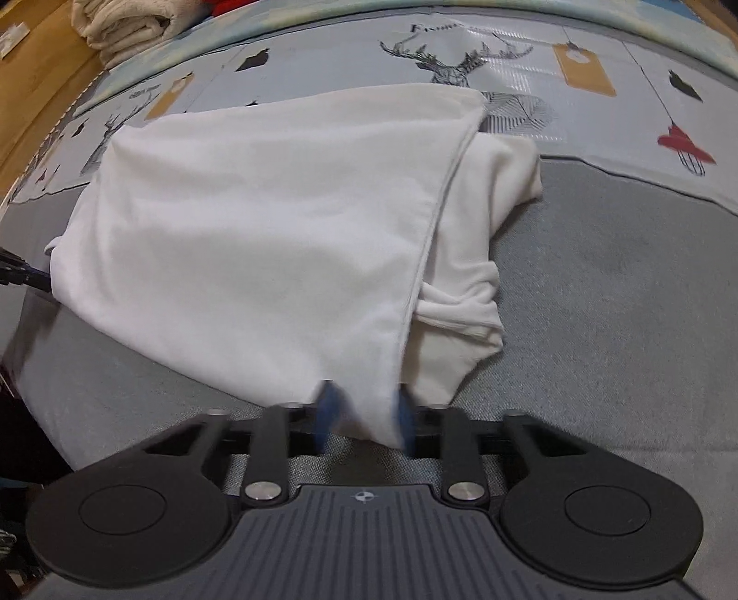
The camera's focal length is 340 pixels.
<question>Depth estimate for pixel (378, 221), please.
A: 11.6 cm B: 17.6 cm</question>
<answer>B</answer>
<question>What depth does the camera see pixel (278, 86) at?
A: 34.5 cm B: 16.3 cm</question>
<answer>A</answer>
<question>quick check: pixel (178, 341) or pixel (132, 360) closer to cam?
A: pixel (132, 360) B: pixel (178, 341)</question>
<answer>B</answer>
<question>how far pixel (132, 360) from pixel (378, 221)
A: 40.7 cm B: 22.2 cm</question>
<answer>B</answer>
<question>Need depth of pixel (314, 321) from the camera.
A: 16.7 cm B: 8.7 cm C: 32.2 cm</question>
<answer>A</answer>
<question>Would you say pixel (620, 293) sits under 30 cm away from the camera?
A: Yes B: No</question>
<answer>A</answer>
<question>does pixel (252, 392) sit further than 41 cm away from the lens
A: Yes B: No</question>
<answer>B</answer>
